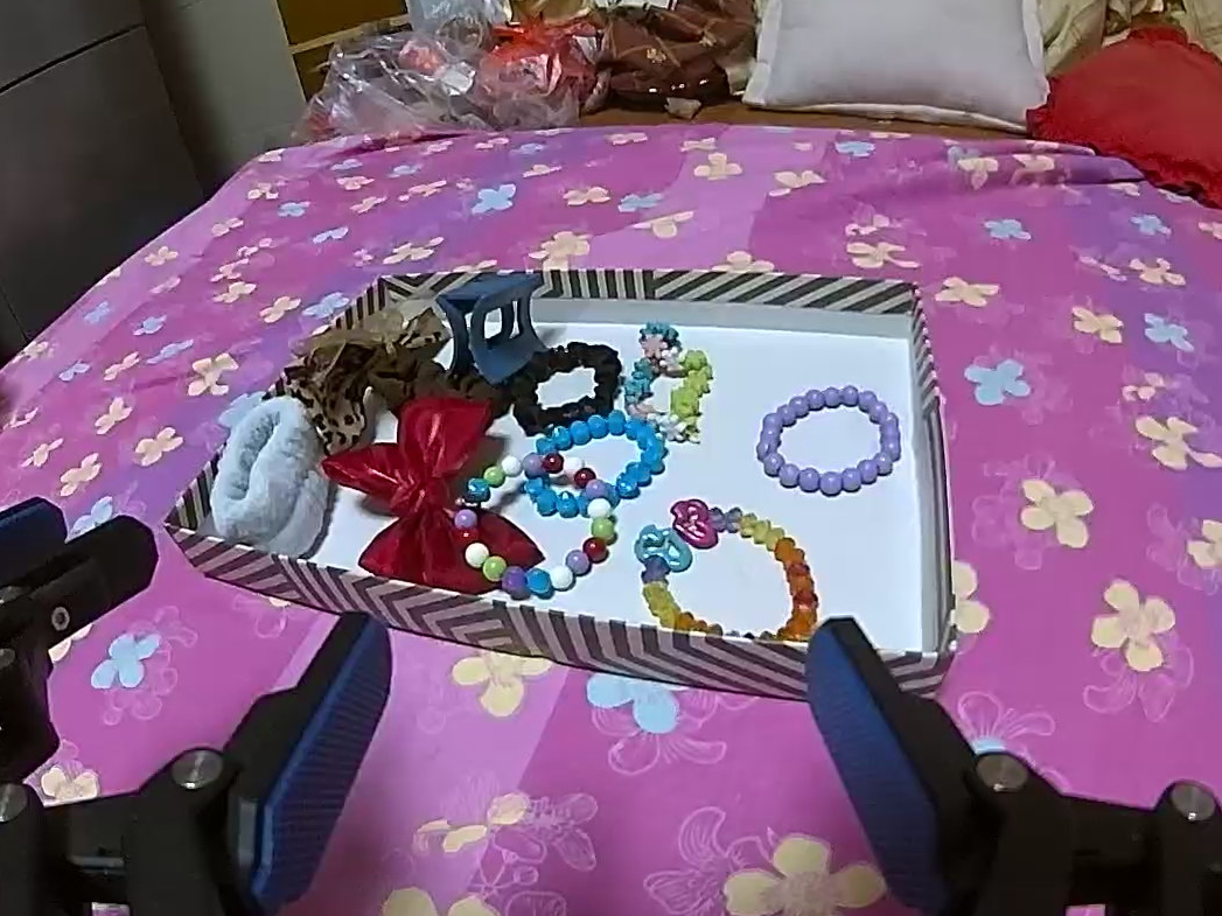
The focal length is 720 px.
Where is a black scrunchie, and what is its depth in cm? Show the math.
Position in the image: (563, 358)
Edge pixels: (512, 401), (622, 367)
Size in pixels = √((622 - 512)² + (401 - 367)²) = 115 px
Real size ≈ 5.7 cm
Depth = focal length × real size / size in pixels = 720 × 5.7 / 115 = 35.7 cm
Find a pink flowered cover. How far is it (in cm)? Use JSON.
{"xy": [595, 911], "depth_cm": 18.0}
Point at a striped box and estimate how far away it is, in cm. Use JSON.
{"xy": [491, 621], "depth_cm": 23.9}
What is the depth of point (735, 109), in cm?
86.5
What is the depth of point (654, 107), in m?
0.90
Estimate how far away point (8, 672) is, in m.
0.08
